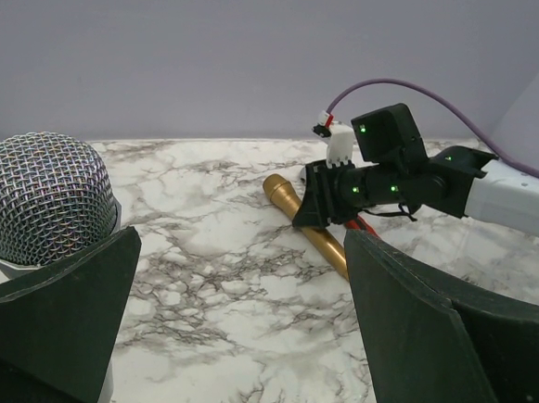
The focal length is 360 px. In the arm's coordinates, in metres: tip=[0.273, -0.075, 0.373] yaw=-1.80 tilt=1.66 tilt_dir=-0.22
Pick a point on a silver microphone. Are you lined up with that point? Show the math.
Silver microphone: at (44, 200)
Spot straight below the gripper: below the image
Offset right in the image ≈ -0.065 m
Offset up in the image ≈ -0.016 m, ignoring height (the point only appears above the landing spot because of the viewpoint)
Image right, in the arm's axes = (cos(yaw), sin(yaw)) = (cos(-1.80), sin(-1.80)) = (-0.227, -0.974)
Image up, in the arm's axes = (-sin(yaw), cos(yaw)) = (0.974, -0.227)
Move = offset right × image right + offset up × image up = -0.065 × (-0.227, -0.974) + (-0.016) × (0.974, -0.227) = (-0.001, 0.067) m
New position = tip + move = (0.273, -0.075) + (-0.001, 0.067) = (0.272, -0.008) m
Length of the move = √((-0.001)² + 0.067²) = 0.067 m
Lined up (within 0.02 m)? 0.067 ≥ 0.02, so no
